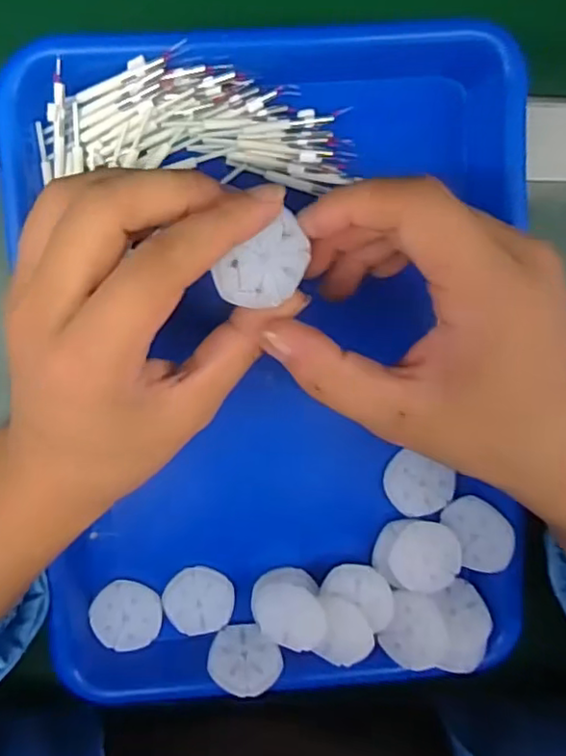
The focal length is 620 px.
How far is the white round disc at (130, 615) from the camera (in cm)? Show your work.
Edges: (88, 615), (163, 615)
True size ~ 4.1 cm
Apparent size = 163 - 88 = 75 px
Distance from the camera = focal length * true size / apparent size = 620 * 4.1 / 75 = 33.9 cm
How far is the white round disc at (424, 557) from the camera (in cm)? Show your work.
Edges: (387, 557), (461, 557)
True size ~ 4.0 cm
Apparent size = 461 - 387 = 74 px
Distance from the camera = focal length * true size / apparent size = 620 * 4.0 / 74 = 33.5 cm
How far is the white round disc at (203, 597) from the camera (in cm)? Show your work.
Edges: (161, 601), (234, 601)
True size ~ 4.0 cm
Apparent size = 234 - 161 = 73 px
Distance from the camera = focal length * true size / apparent size = 620 * 4.0 / 73 = 34.0 cm
